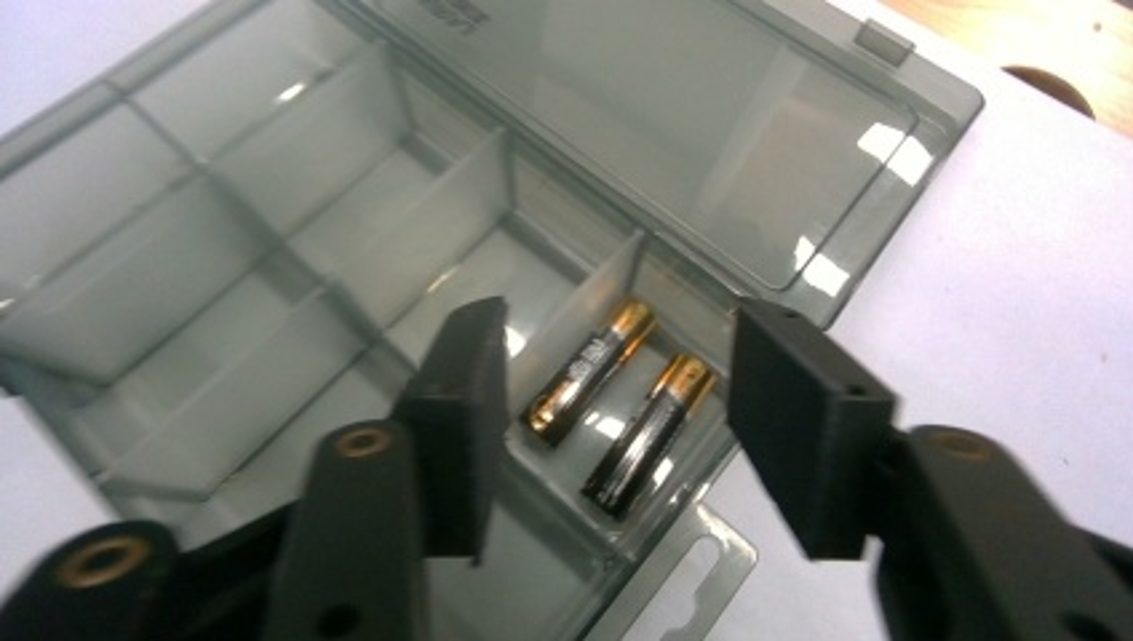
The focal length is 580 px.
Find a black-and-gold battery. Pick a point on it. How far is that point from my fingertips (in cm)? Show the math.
Where the fingertips would meet: pixel (611, 353), depth ≈ 11.2 cm
Black-and-gold battery: pixel (618, 476), depth ≈ 15.5 cm
Ahead = object depth - fingertip depth = 15.5 - 11.2 = 4.3 cm
Right of the fingertips ≈ 0.5 cm
Down from the fingertips ≈ 3.5 cm
Straight-line distance = sqrt(ahead^2 + right^2 + down^2) = sqrt(4.3^2 + 0.5^2 + 3.5^2) = 5.6 cm
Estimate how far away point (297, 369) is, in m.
0.16
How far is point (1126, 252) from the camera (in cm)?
19.5
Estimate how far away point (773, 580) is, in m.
0.16
